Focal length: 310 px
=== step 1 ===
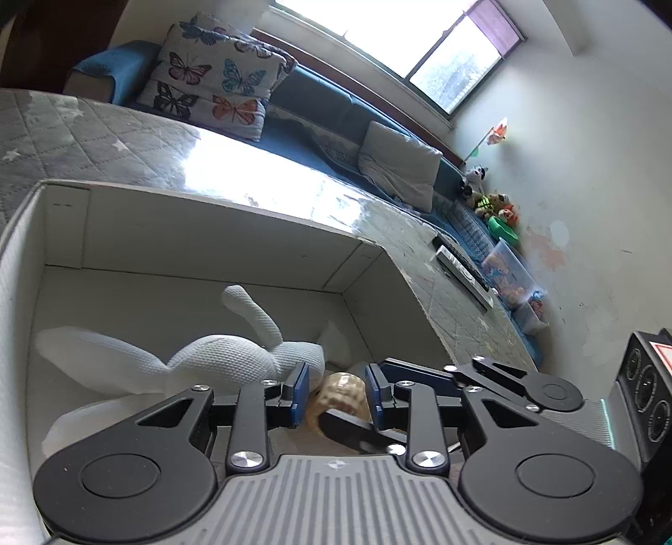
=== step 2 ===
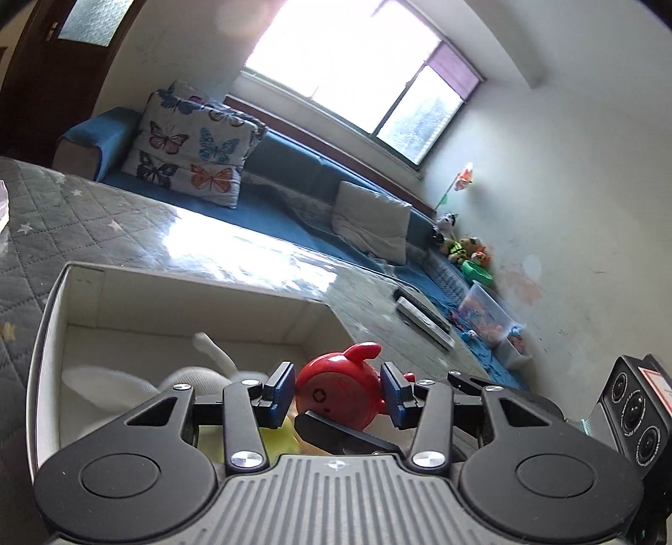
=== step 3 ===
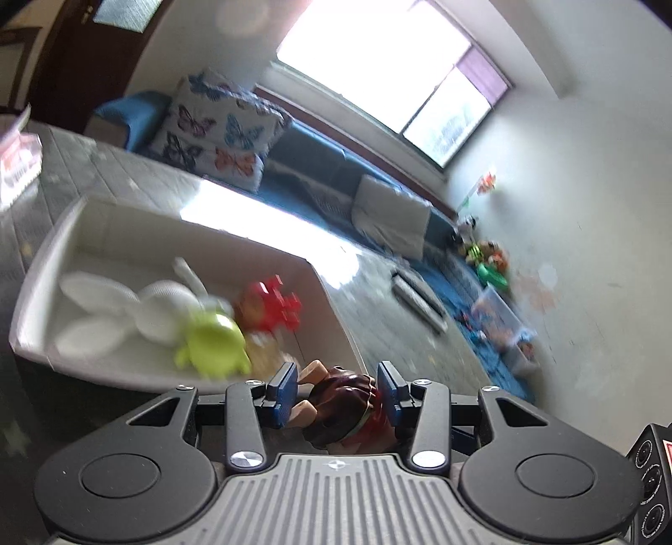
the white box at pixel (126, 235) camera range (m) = 0.26
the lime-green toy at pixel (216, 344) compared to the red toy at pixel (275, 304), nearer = lime-green toy
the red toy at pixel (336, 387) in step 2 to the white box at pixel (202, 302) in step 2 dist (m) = 0.17
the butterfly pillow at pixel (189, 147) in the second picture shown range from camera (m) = 1.23
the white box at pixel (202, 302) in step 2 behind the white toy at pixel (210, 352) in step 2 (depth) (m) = 0.04
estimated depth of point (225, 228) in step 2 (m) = 0.51
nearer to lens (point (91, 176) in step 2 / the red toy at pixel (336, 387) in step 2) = red toy at pixel (336, 387) in step 2
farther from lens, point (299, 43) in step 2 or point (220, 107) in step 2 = point (299, 43) in step 2
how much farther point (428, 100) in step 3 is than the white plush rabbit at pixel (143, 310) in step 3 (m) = 2.23
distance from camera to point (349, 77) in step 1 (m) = 1.79
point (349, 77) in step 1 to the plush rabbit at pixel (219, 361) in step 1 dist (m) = 2.26
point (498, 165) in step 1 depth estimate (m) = 2.16
